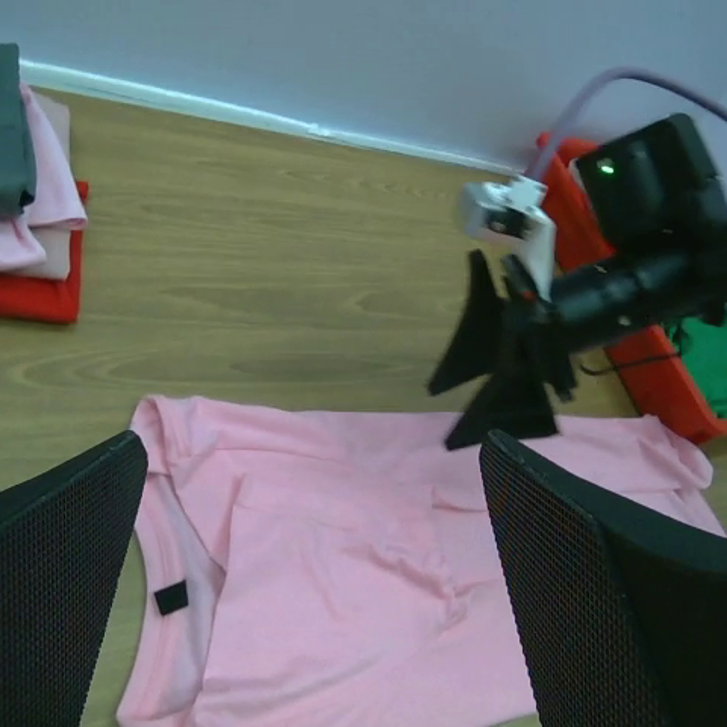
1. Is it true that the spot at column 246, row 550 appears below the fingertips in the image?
Yes.
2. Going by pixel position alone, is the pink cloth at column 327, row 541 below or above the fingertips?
Below.
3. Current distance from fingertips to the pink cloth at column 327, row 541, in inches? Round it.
12 inches.
